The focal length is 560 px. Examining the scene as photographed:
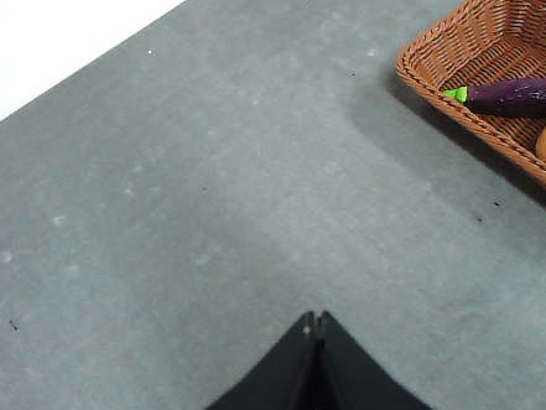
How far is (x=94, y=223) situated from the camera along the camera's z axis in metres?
0.64

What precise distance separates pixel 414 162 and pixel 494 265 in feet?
0.46

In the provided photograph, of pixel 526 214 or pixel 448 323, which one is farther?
pixel 526 214

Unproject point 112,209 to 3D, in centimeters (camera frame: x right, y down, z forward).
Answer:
(-18.0, 0.6, 64.9)

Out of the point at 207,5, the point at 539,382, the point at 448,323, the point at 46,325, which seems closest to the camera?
the point at 539,382

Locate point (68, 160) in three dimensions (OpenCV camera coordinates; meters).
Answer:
(-0.245, -0.054, 0.704)

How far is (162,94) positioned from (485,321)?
478 mm

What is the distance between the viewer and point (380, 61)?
0.68 m

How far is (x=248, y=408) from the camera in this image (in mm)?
87

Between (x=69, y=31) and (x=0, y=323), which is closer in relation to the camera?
(x=0, y=323)

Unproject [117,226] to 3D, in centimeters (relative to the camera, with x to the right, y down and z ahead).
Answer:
(-17.1, 2.3, 63.5)

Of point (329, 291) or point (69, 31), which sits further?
point (69, 31)

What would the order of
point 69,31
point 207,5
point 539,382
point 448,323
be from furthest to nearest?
1. point 207,5
2. point 69,31
3. point 448,323
4. point 539,382

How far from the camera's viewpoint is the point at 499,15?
2.083ft

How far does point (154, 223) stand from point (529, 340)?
39.5cm

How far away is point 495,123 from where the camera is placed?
0.58 m

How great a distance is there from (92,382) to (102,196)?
217 mm

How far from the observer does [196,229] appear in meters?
0.61

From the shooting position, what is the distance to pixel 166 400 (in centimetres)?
51.2

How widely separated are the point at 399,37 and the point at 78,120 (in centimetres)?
41.7

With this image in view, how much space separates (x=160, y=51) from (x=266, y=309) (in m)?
0.42

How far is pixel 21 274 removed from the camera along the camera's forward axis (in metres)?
0.63

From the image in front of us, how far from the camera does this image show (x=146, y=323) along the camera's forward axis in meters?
0.56
